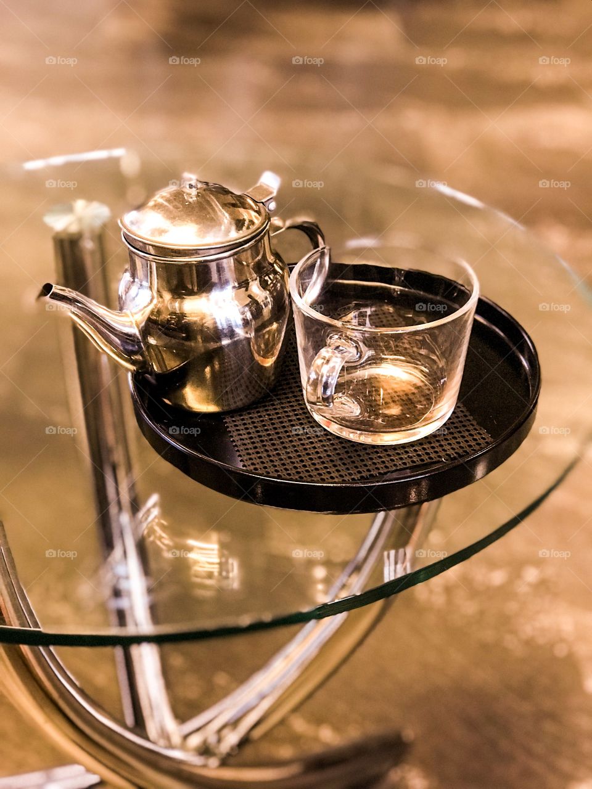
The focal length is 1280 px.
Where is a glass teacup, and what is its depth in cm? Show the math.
Position in the image: (383, 339)
Opposite edges: (377, 444), (389, 246)
Size in pixels = sqrt((389 - 377)**2 + (444 - 246)**2) = 198 px
True size ~ 11.1 cm
Distance = focal length * true size / size in pixels = 1280 * 11.1 / 198 = 71.8 cm
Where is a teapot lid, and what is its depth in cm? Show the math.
Position in the image: (198, 217)
Opposite edges: (124, 233), (271, 203)
Size in pixels = sqrt((271 - 124)**2 + (233 - 203)**2) = 150 px
True size ~ 8.1 cm
Distance = focal length * true size / size in pixels = 1280 * 8.1 / 150 = 69.1 cm
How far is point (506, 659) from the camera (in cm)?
103.4
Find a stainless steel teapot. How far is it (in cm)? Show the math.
Position in the image: (198, 295)
Opposite edges: (165, 399), (267, 172)
Size in pixels = sqrt((267 - 165)**2 + (399 - 172)**2) = 249 px
True size ~ 13.7 cm
Distance = focal length * true size / size in pixels = 1280 * 13.7 / 249 = 70.4 cm
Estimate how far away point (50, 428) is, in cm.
84.0
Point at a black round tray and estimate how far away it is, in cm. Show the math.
Position in the image: (343, 465)
Opposite edges: (163, 456), (535, 408)
Size in pixels = sqrt((535 - 163)**2 + (456 - 408)**2) = 375 px
True size ~ 20.5 cm
Distance = focal length * true size / size in pixels = 1280 * 20.5 / 375 = 70.0 cm
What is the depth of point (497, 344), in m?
0.78
